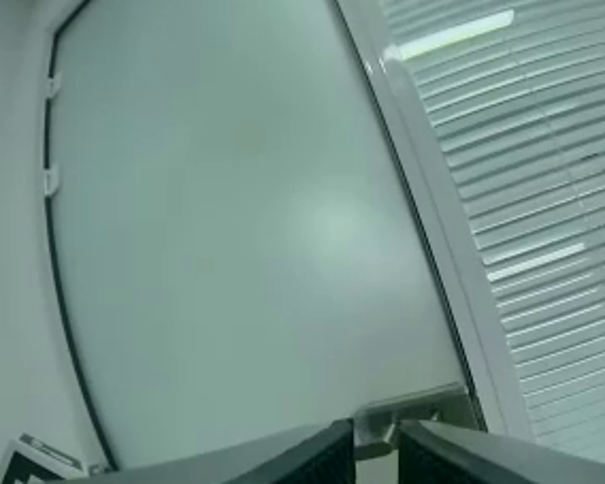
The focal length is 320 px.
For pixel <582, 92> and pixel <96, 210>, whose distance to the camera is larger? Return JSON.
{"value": "pixel <96, 210>"}

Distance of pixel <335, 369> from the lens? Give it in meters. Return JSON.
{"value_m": 0.444}

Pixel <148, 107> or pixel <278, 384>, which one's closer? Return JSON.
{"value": "pixel <278, 384>"}

